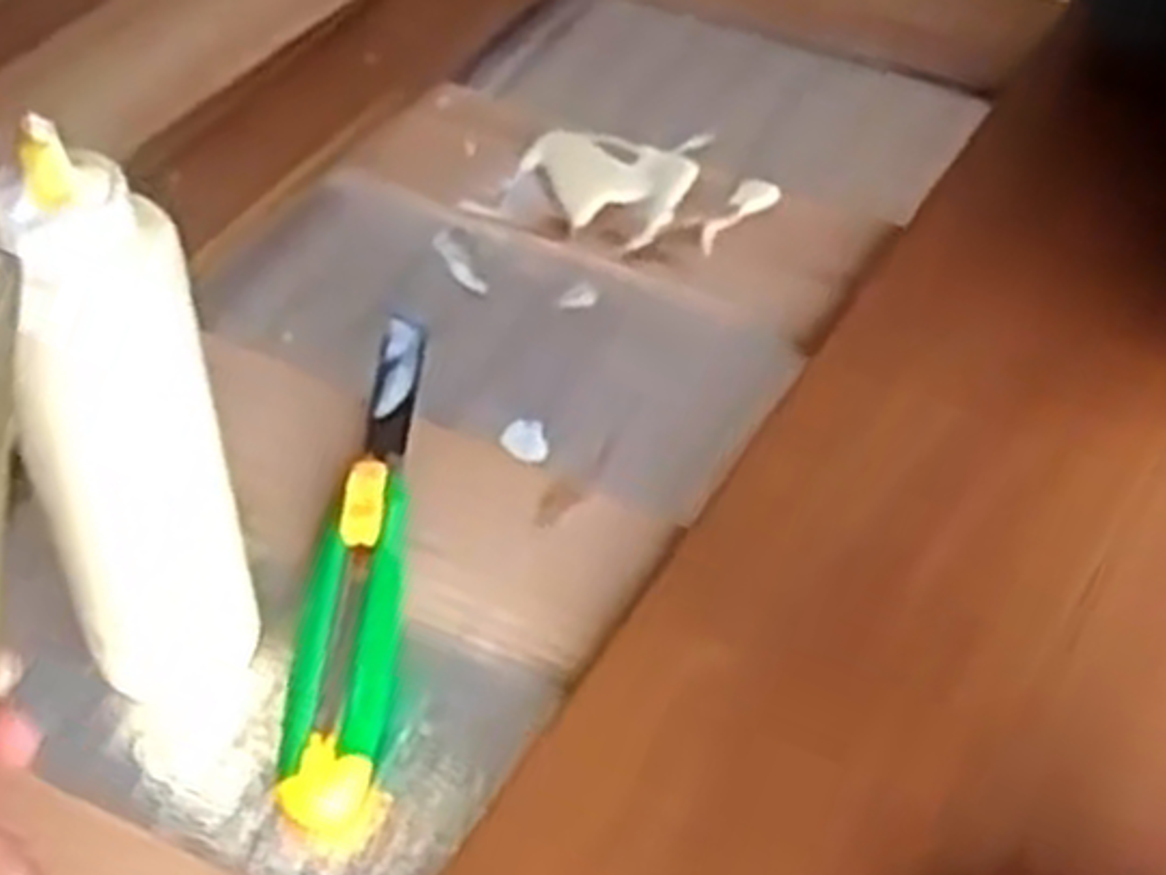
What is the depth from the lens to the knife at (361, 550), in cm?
63.5
